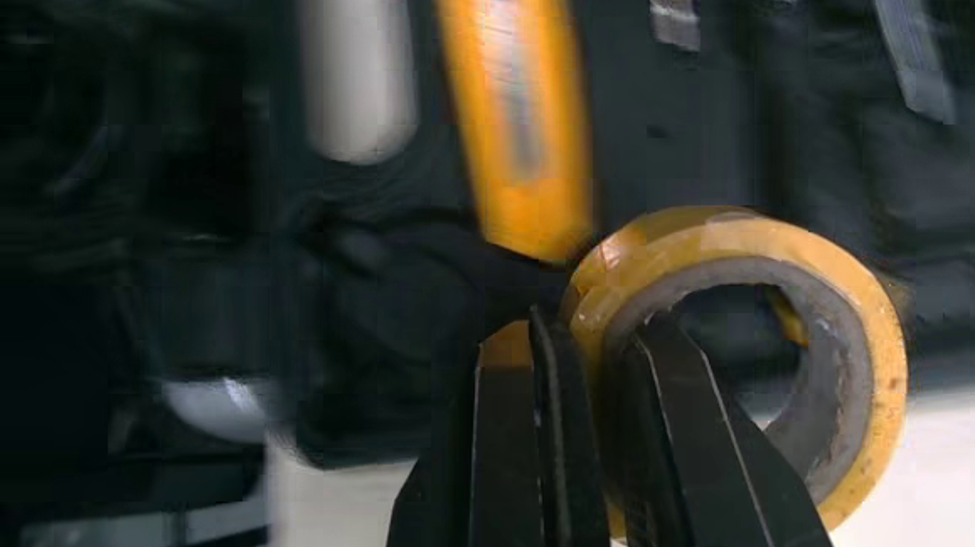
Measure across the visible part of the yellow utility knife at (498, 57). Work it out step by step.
Real size ≈ 3.2 cm
Edges: (448, 63), (574, 49)
Apparent size = √((574 − 448)² + (63 − 49)²) = 127 px
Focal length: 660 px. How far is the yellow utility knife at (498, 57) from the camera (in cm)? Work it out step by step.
Distance = focal length × real size / apparent size = 660 × 3.2 / 127 = 16.6 cm
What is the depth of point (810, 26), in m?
0.155
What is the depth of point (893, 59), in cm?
15.1
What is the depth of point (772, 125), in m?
0.154
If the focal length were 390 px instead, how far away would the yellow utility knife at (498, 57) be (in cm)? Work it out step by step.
Distance = focal length × real size / apparent size = 390 × 3.2 / 127 = 9.8 cm
